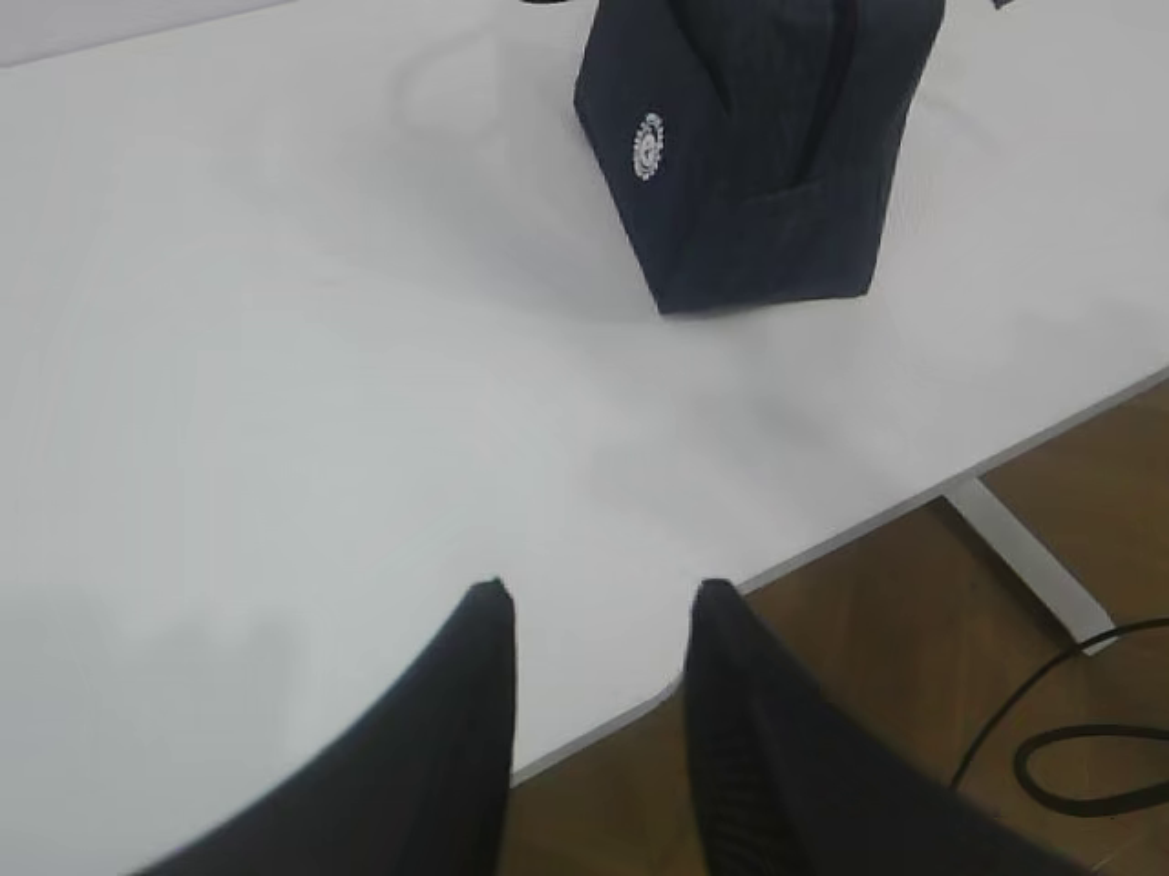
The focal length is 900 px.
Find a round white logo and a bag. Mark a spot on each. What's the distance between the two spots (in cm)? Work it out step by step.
Round white logo: pixel (651, 132), depth ≈ 46.6 cm
Bag: pixel (744, 119), depth ≈ 39.2 cm
Offset in the image plane ≈ 3.9 cm
Depth offset = 46.6 - 39.2 = 7.4 cm
Distance = sqrt(offset in the image plane^2 + depth offset^2) = sqrt(3.9^2 + 7.4^2) = 8.4 cm
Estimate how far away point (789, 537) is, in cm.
40.3
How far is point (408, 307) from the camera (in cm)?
48.6
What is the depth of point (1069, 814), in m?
0.956
